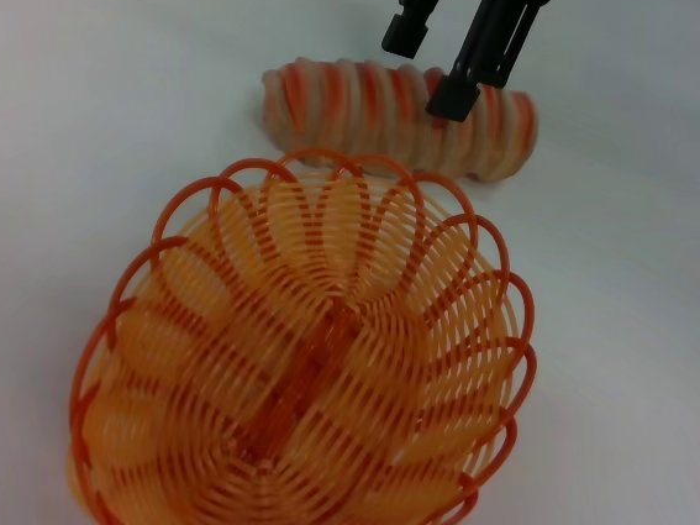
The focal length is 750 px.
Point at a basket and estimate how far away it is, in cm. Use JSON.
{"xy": [303, 357], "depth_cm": 27.0}
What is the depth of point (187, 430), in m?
0.242
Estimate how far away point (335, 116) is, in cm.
34.2
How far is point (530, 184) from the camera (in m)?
0.385
